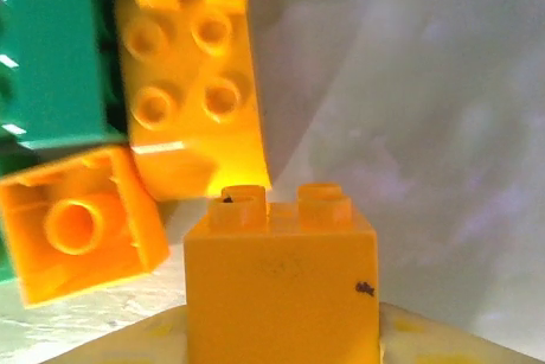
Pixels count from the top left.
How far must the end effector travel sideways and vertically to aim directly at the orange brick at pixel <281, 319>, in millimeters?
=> 1 millimetre left and 18 millimetres up, roughly.
